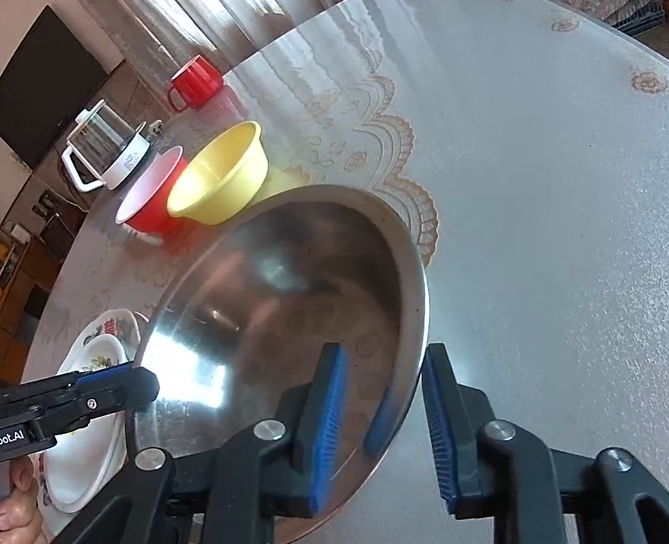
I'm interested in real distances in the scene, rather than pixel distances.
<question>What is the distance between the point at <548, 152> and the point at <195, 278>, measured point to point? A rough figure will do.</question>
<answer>about 0.21 m</answer>
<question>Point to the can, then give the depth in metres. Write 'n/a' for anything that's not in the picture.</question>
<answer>n/a</answer>
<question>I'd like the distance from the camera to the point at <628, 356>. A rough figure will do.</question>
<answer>about 0.11 m</answer>
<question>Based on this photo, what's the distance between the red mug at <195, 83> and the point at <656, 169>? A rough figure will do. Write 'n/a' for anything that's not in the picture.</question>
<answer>about 0.77 m</answer>
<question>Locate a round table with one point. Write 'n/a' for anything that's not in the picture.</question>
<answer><615, 219></answer>
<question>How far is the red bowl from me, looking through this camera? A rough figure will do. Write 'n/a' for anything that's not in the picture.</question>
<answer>about 0.38 m</answer>
